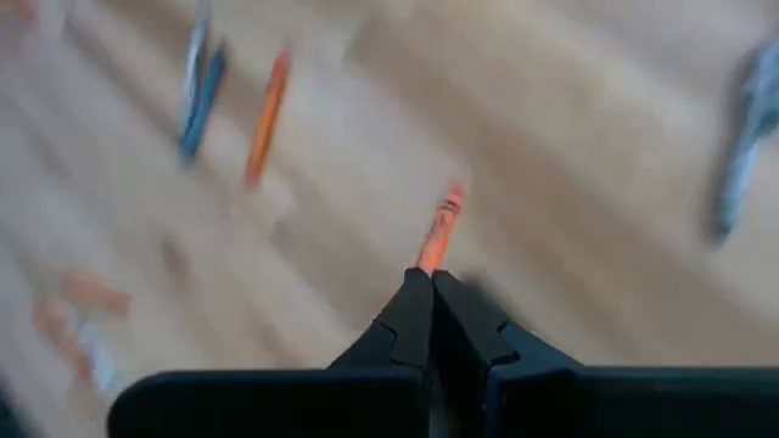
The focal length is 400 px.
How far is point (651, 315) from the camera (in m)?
0.20
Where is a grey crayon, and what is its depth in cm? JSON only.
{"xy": [732, 198], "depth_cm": 18.5}
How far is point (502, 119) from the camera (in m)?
0.22
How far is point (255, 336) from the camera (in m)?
0.28
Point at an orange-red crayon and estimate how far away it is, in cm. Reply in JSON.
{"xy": [274, 89], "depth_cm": 26.8}
